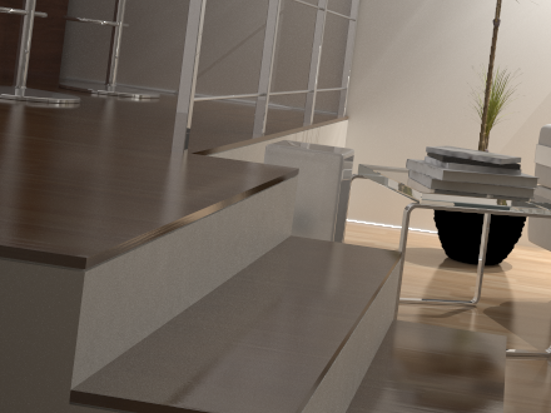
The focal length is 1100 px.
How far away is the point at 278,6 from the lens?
125 inches

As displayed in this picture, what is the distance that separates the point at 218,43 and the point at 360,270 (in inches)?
111

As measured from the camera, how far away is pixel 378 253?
237cm

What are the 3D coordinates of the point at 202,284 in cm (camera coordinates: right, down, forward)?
(-11, 12, 180)

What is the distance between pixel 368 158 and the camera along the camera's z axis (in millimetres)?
4728

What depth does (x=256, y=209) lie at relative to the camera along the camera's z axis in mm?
2092

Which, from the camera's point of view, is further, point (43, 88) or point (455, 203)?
point (43, 88)

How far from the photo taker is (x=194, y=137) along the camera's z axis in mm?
2913

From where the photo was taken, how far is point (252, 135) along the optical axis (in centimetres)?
316

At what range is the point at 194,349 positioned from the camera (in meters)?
1.51

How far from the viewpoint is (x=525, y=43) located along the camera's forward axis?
14.8ft

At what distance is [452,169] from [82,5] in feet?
8.59

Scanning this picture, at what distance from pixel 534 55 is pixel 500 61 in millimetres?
146

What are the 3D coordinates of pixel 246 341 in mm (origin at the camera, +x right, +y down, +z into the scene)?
(-39, 185, 1580)

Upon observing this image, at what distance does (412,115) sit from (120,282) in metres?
3.38

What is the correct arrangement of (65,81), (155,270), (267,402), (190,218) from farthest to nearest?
(65,81) → (190,218) → (155,270) → (267,402)

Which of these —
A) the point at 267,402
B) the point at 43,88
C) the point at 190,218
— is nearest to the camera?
the point at 267,402

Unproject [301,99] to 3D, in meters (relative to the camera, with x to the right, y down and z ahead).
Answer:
(0.11, -0.46, 4.76)

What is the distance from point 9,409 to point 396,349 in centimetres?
102

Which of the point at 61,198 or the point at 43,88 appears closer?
the point at 61,198

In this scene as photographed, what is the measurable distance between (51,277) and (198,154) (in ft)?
4.22

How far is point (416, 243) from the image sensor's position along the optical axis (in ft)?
14.4

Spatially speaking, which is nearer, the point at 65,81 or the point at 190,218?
the point at 190,218
